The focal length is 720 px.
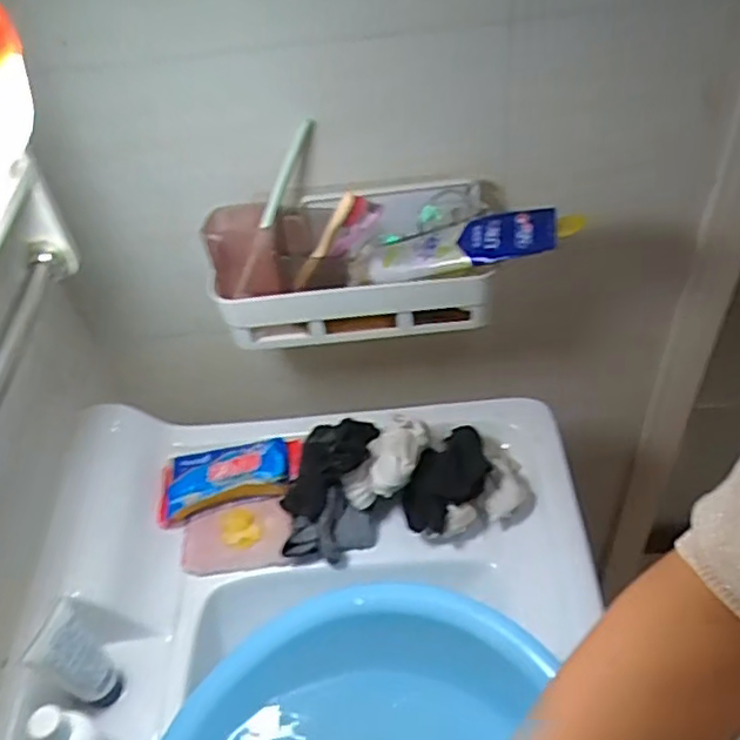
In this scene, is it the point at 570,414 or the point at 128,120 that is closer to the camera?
the point at 128,120

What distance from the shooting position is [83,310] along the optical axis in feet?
2.51

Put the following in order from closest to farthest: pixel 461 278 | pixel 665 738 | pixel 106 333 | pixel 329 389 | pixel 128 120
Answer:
pixel 665 738, pixel 461 278, pixel 128 120, pixel 106 333, pixel 329 389

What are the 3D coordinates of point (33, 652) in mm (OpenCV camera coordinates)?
(-246, 207, 526)

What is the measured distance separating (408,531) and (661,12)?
48.8cm

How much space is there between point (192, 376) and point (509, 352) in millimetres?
368

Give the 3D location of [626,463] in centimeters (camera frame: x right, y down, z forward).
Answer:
(36.2, 13.2, 101.2)

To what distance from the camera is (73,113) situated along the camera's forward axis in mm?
667

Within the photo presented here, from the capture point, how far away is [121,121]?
675 millimetres

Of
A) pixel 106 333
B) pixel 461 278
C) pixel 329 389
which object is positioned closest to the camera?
pixel 461 278

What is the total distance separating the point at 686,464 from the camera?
102.0cm

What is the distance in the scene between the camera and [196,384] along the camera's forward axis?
84.1cm

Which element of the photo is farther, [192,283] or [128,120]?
[192,283]

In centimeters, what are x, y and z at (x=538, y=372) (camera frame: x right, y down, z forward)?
(20.3, 0.4, 86.5)

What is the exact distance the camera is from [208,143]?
685 millimetres

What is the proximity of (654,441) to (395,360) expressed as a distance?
0.41 meters

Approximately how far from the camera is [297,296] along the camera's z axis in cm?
61.3

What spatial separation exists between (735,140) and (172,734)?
69.7 cm

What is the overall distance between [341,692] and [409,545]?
0.15 metres

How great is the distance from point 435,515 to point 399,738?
0.613ft

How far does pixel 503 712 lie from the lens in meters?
0.58

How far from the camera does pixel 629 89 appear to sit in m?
0.62

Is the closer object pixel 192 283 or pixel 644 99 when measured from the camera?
pixel 644 99
